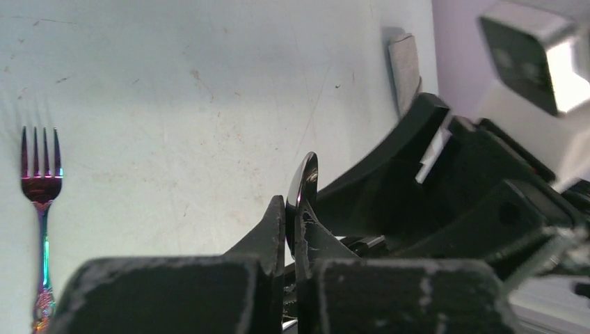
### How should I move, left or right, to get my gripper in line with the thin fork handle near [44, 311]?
Relative to the end effector, the thin fork handle near [44, 311] falls on the left.

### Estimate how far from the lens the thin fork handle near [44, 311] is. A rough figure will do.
Looking through the camera, the thin fork handle near [44, 311] is about 26 centimeters away.

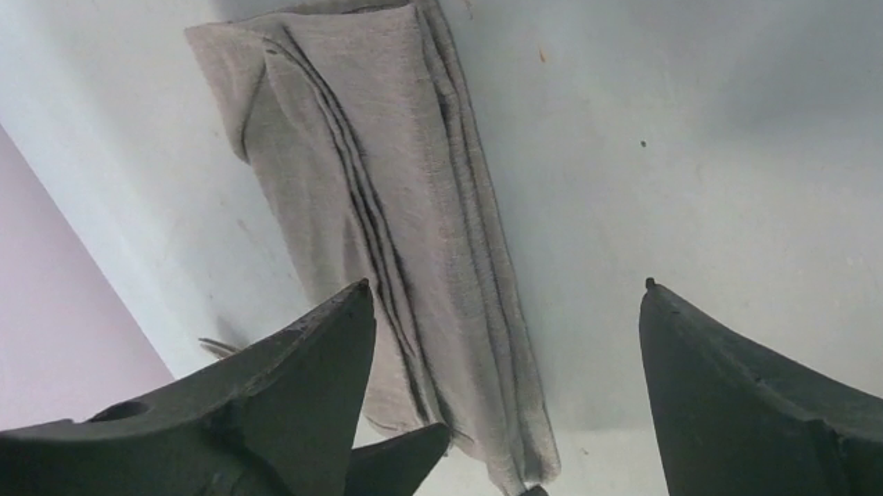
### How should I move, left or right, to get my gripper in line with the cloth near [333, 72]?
Relative to the end effector, the cloth near [333, 72] falls on the left.

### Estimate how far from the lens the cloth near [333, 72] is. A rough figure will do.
Looking through the camera, the cloth near [333, 72] is about 25 centimeters away.

